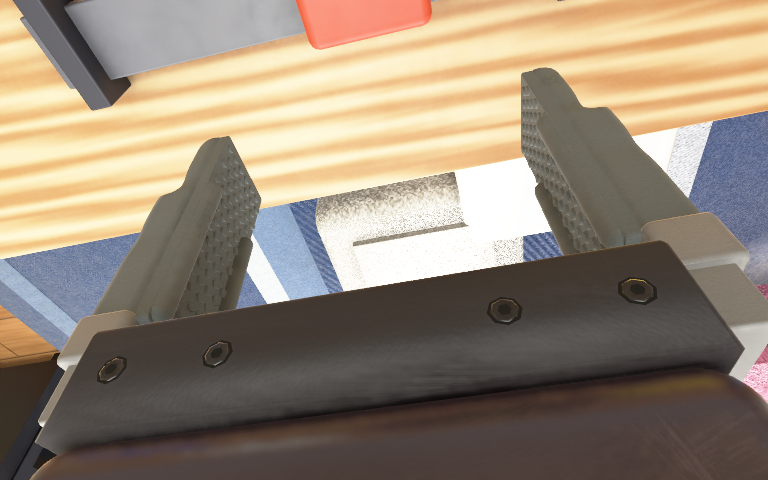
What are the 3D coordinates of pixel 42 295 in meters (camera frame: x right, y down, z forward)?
(-1.360, 0.221, 1.753)

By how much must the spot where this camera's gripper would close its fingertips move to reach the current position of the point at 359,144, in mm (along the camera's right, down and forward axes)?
(-24, -66, 307)

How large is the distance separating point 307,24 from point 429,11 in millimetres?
84

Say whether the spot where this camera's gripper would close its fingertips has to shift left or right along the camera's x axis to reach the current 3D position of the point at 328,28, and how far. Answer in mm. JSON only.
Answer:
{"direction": "left", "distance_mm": 37}

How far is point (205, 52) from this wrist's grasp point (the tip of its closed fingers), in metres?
0.289

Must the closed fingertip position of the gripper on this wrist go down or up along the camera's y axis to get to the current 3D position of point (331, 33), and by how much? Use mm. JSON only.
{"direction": "up", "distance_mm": 111}

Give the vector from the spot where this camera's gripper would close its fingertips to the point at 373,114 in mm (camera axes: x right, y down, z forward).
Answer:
(-9, -91, 285)

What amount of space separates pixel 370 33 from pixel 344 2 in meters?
0.026

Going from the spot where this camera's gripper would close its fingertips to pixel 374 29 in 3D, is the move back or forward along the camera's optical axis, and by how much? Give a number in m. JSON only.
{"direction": "forward", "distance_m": 0.156}

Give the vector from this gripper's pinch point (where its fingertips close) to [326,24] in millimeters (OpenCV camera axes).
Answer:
(-38, -115, 153)

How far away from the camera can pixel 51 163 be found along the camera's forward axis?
1.516ft

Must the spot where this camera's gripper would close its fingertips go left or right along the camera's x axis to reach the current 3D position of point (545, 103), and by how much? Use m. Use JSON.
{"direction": "right", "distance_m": 0.045}

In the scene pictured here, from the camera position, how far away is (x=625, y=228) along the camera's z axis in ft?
0.267

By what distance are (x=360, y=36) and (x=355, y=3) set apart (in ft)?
0.071

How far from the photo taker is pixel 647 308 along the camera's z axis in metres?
0.057

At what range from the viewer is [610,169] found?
92 millimetres

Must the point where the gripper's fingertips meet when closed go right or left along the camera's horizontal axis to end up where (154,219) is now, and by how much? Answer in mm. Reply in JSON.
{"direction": "left", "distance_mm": 59}

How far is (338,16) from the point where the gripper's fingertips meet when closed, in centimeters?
19.3

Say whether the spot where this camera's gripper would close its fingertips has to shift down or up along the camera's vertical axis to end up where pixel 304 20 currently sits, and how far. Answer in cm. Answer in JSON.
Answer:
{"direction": "up", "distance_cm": 11.8}

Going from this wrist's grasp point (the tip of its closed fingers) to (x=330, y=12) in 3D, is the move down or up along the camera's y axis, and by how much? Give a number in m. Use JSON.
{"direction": "up", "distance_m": 0.120}
